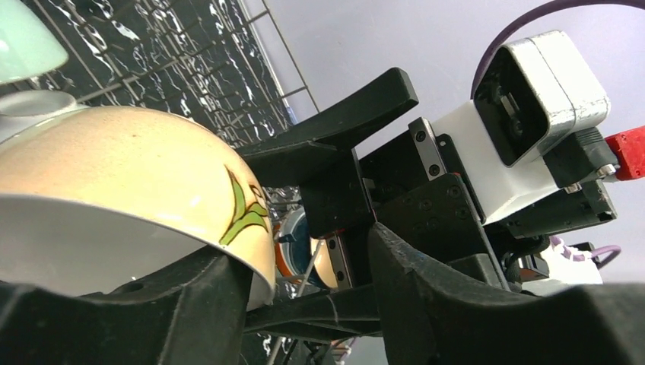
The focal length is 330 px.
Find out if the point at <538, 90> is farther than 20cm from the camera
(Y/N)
N
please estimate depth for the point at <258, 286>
12.9cm
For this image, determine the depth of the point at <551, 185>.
14.2cm
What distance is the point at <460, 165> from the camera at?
16.3cm
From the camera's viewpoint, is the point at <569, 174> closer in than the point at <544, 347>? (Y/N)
N
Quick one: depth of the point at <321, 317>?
14.1cm
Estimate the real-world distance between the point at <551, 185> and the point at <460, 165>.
3.9cm
